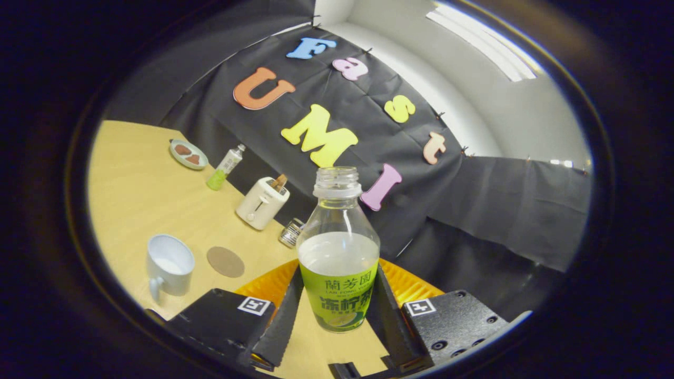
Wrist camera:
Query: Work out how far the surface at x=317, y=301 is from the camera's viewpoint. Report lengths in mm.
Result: 107
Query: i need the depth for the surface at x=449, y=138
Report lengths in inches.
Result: 41.0
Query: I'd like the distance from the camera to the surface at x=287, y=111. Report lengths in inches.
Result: 30.1
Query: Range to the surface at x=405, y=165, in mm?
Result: 985
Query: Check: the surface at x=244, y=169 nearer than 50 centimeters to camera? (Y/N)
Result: N
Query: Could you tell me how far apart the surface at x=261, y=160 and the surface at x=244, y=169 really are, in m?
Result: 0.106
